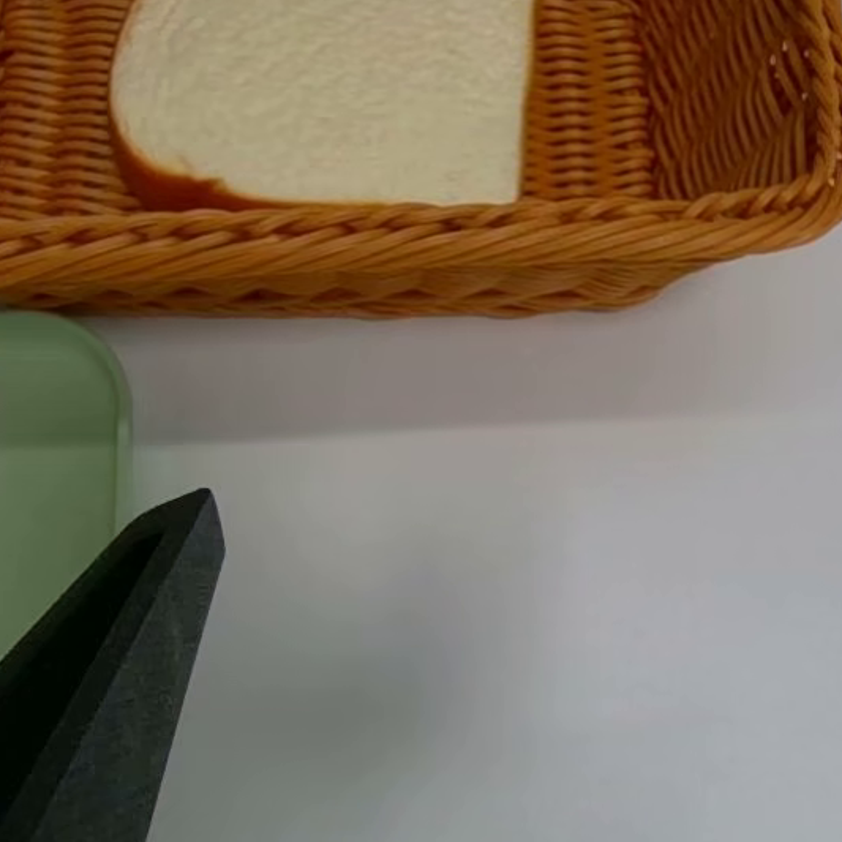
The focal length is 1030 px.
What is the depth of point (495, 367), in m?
0.34
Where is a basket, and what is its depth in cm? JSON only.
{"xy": [259, 244], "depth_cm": 24.8}
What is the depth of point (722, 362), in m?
0.35
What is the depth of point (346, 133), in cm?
31.8
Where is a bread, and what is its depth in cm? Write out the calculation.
Pixel: (329, 93)
Edge pixels: (111, 97), (525, 97)
Apparent size = 525 - 111 = 414 px
Physical size: about 12.9 cm
Depth = focal length * physical size / apparent size = 1030 * 12.9 / 414 = 32.1 cm
